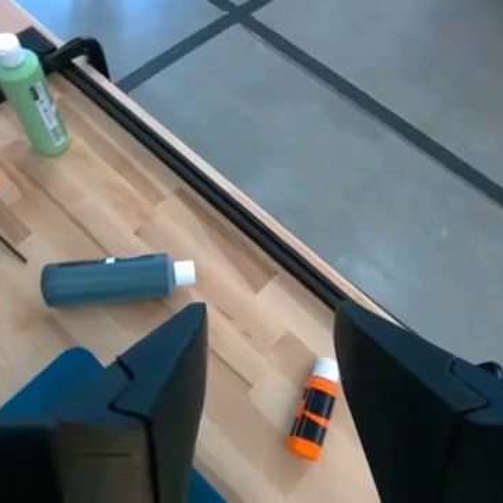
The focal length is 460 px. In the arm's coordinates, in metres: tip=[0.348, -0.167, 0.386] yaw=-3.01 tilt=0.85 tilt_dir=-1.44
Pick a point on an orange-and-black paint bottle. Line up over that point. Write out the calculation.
Orange-and-black paint bottle: pixel (322, 386)
Where the gripper would land: (249, 449)
Error right in the picture ~ 0.074 m
Error up in the picture ~ 0.057 m
Picture right, in the arm's axes = (cos(yaw), sin(yaw)) = (cos(-3.01), sin(-3.01)) = (-0.991, -0.131)
Picture up, in the arm's axes = (-sin(yaw), cos(yaw)) = (0.131, -0.991)
Move = error right * picture right + error up * picture up = 0.074 * (-0.991, -0.131) + 0.057 * (0.131, -0.991) = (-0.066, -0.066) m
New position = tip + move = (0.348, -0.167) + (-0.066, -0.066) = (0.282, -0.233) m
Length of the move = sqrt((-0.066)**2 + (-0.066)**2) = 0.093 m
Lined up already (within 0.02 m)? 0.093 >= 0.02, so no
